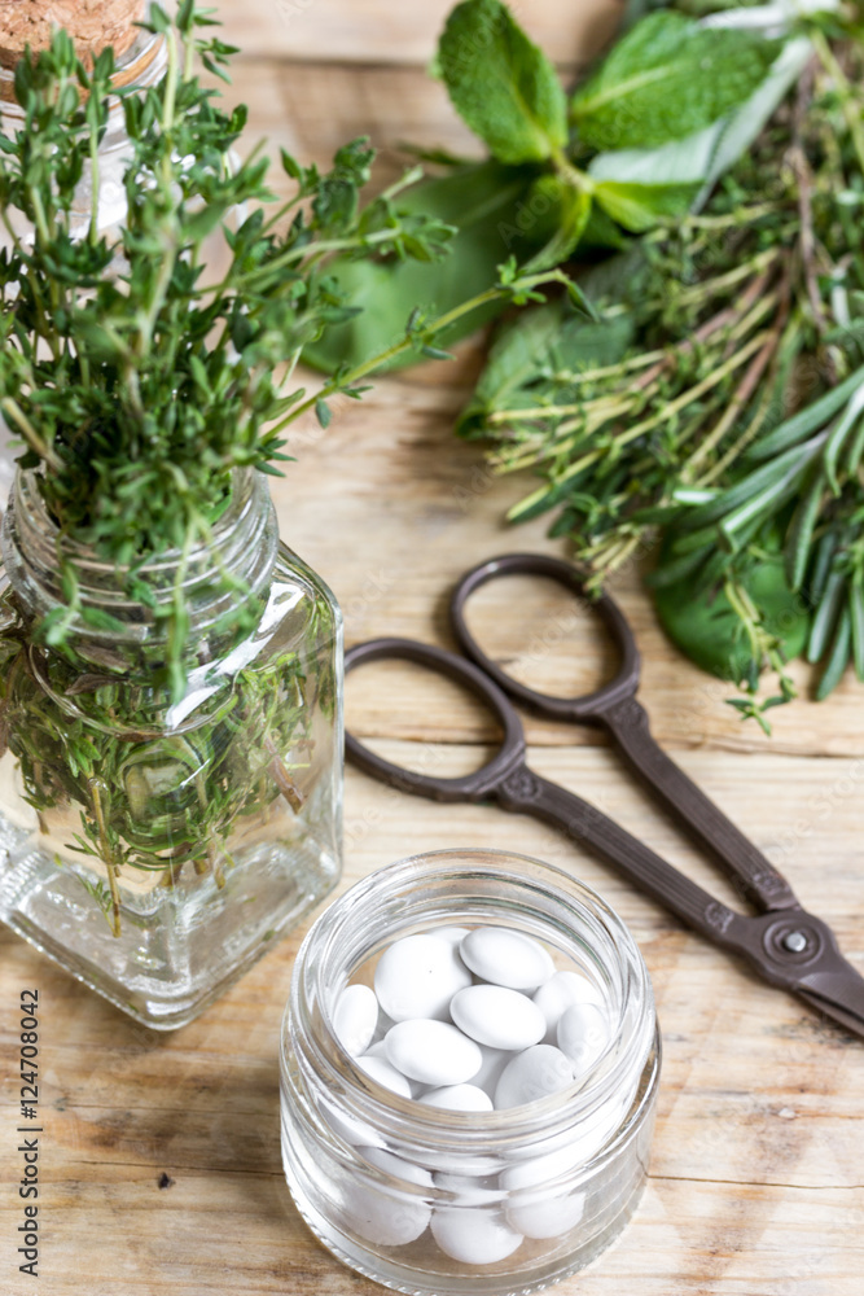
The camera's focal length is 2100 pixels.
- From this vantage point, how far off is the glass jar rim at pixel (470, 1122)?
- 25.5 centimeters.
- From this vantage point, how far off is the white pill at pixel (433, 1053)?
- 26.6 centimeters.
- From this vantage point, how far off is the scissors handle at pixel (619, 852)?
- 31.3 centimeters.
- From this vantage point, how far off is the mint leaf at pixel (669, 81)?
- 37.0 centimeters.
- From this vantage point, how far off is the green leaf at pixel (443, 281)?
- 37.7 centimeters.
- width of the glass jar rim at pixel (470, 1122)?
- 4.6 centimeters.
